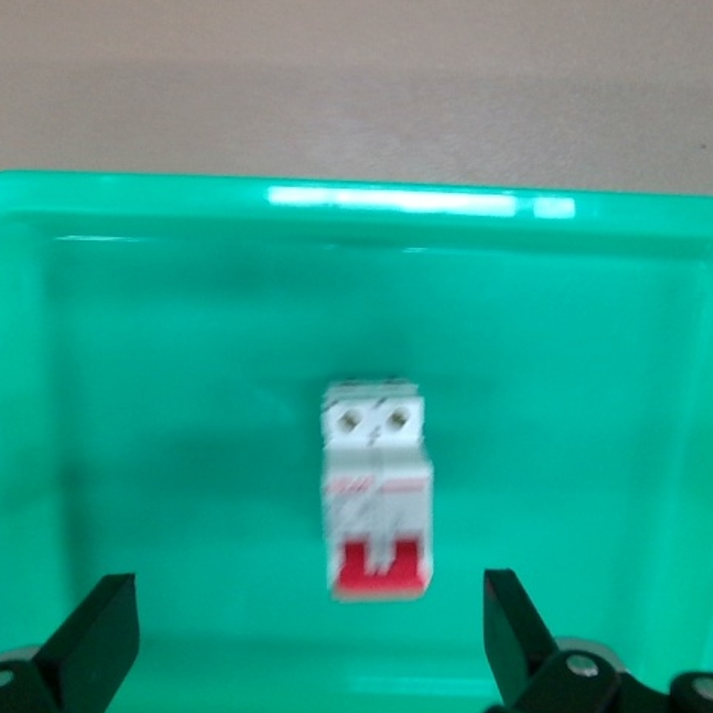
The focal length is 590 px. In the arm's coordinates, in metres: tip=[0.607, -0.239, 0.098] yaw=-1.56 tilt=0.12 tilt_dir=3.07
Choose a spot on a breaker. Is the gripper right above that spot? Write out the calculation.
Breaker: pixel (379, 490)
Where the gripper would land: (324, 447)
Error right in the image ≈ 0.022 m
Error up in the image ≈ 0.010 m, after correcting for the viewing angle (in raw pixels, the point is below the landing spot)
Image right, in the arm's axes = (cos(yaw), sin(yaw)) = (cos(-1.56), sin(-1.56)) = (0.011, -1.000)
Image up, in the arm's axes = (-sin(yaw), cos(yaw)) = (1.000, 0.011)
Move = error right · image right + error up · image up = 0.022 · (0.011, -1.000) + 0.010 · (1.000, 0.011) = (0.010, -0.022) m
Goal = tip + move = (0.607, -0.239) + (0.010, -0.022) = (0.617, -0.261) m
Distance to move = √(0.010² + (-0.022)²) = 0.024 m
Lined up (within 0.02 m)? 0.024 ≥ 0.02, so no
